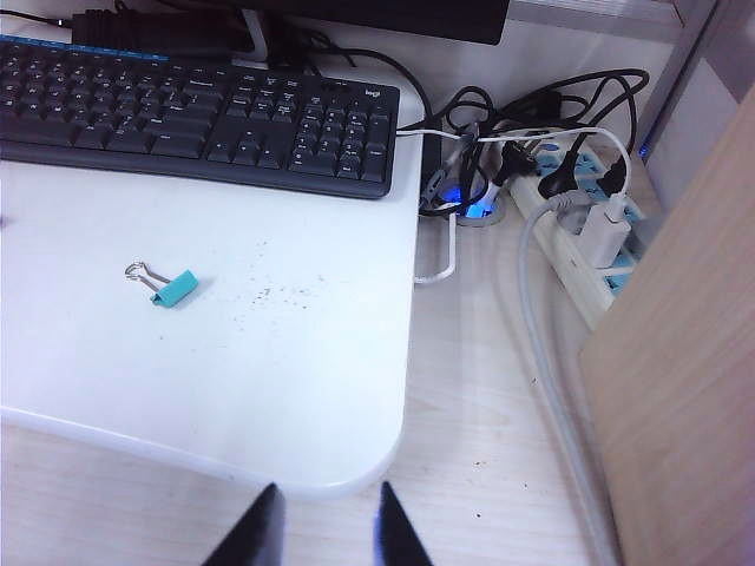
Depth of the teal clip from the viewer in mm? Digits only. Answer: 340
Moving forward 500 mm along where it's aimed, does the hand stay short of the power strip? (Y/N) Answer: N.
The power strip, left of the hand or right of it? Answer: right
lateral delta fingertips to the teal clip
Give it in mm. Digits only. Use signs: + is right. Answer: -122
